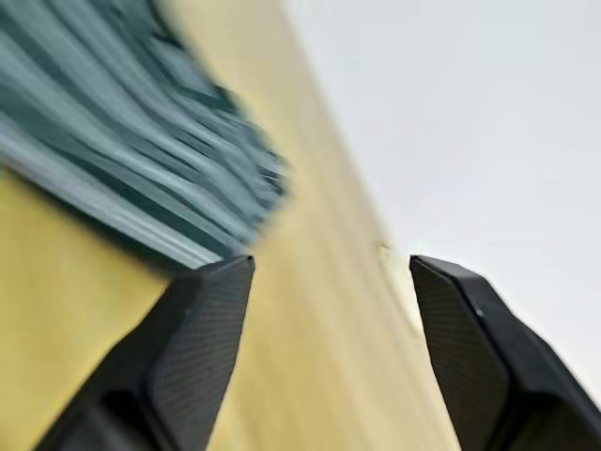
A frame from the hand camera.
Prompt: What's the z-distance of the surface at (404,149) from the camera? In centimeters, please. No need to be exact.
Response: The depth is 67 centimeters.

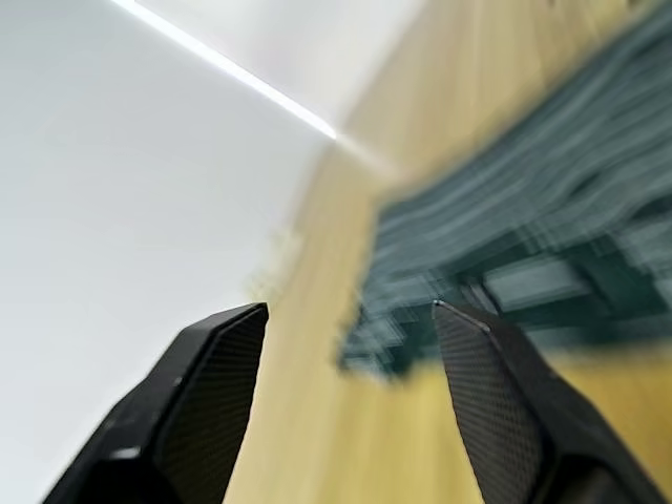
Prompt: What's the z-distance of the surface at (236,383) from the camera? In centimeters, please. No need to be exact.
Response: The depth is 8 centimeters.

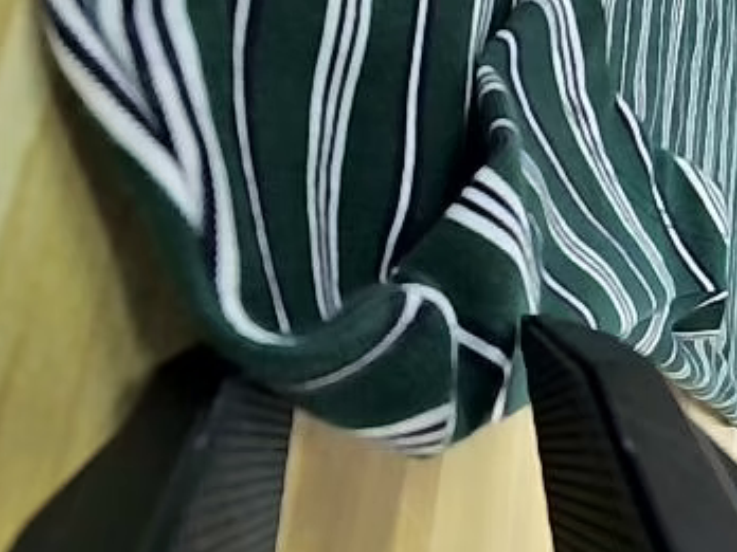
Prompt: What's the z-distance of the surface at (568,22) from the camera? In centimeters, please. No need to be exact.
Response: The depth is 17 centimeters.

